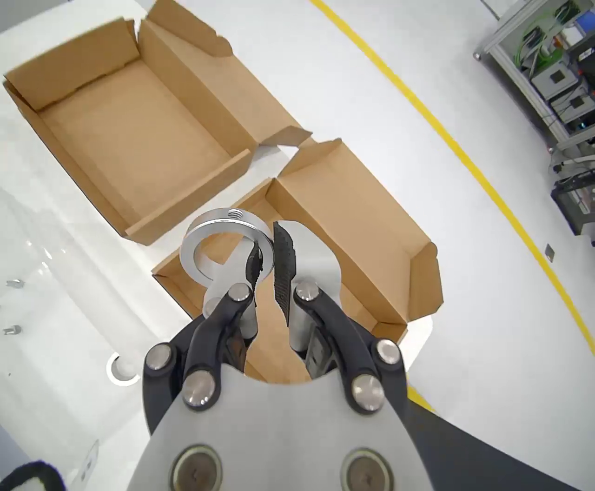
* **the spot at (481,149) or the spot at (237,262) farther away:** The spot at (481,149).
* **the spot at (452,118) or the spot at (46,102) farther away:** The spot at (452,118).
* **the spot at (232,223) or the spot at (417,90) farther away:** The spot at (417,90).
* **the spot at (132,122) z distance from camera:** 0.37 meters.
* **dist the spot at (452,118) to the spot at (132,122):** 2.14 meters.
